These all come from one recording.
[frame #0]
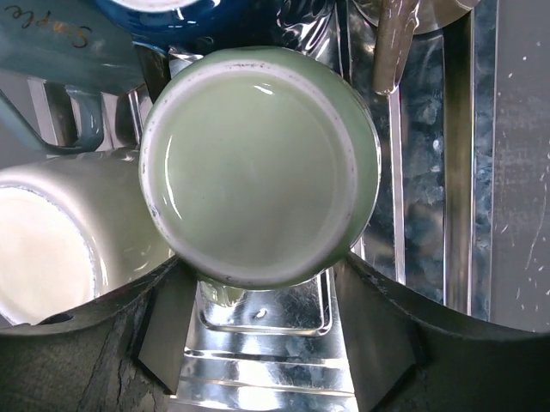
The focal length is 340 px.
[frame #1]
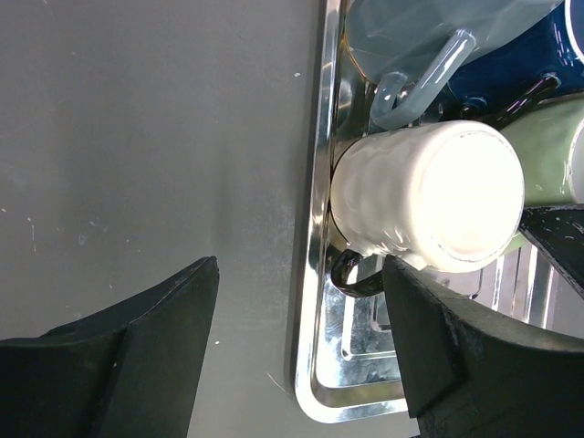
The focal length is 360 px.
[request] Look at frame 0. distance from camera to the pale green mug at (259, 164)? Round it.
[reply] 10 cm
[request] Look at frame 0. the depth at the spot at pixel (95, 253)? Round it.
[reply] 13 cm
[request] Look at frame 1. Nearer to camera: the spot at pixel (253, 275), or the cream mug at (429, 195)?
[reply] The cream mug at (429, 195)
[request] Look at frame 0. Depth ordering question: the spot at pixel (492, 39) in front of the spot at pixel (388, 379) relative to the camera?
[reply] Nope
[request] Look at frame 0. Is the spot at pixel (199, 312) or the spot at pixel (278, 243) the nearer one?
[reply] The spot at pixel (278, 243)
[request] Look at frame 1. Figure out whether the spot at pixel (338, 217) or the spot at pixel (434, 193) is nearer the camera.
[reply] The spot at pixel (434, 193)
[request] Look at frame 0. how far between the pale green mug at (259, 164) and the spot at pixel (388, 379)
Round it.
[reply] 7 cm
